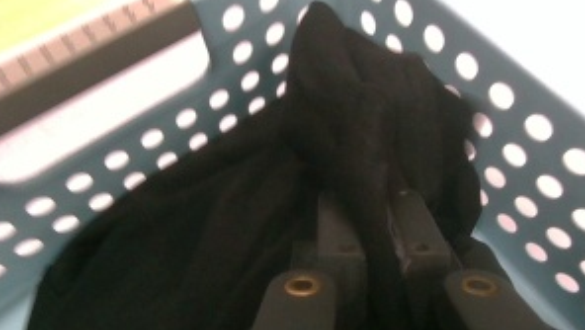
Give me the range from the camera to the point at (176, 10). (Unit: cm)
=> About 13.6 centimetres.
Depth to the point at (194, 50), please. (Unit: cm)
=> About 15.0 centimetres.
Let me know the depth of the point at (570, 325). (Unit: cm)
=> About 15.4 centimetres.
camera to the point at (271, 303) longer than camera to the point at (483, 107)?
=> No.
